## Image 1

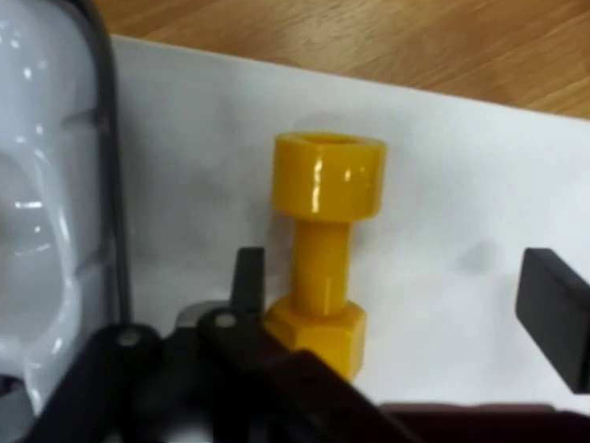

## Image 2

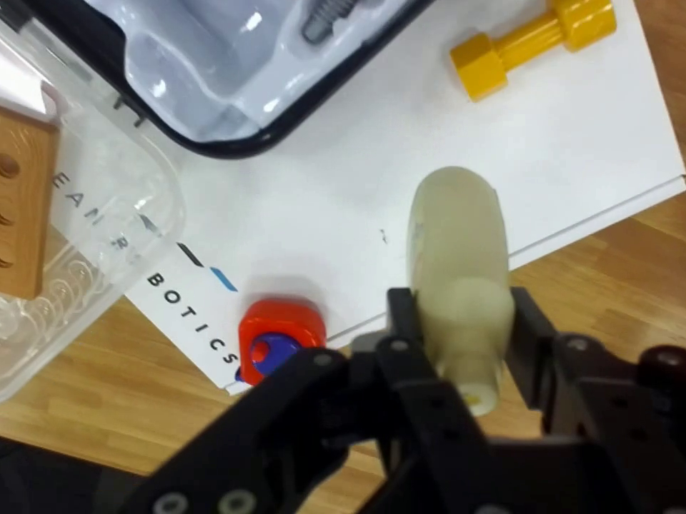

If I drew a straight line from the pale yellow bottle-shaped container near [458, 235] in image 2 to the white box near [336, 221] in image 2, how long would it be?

Best guess: 14.3cm.

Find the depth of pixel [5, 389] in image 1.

12.4cm from the camera.

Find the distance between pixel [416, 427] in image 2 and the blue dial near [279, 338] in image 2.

That's roughly 23.3cm.

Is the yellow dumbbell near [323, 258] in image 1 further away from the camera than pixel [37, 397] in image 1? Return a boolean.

True

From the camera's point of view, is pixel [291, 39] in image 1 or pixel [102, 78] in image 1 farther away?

Pixel [291, 39] in image 1 is farther.

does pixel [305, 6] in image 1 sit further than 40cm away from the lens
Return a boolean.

False

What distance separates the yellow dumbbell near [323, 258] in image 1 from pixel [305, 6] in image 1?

Approximately 15.2cm.

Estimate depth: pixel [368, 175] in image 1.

Maybe 14.4cm.

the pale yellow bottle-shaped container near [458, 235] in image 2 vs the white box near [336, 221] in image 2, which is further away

I'd go with the white box.

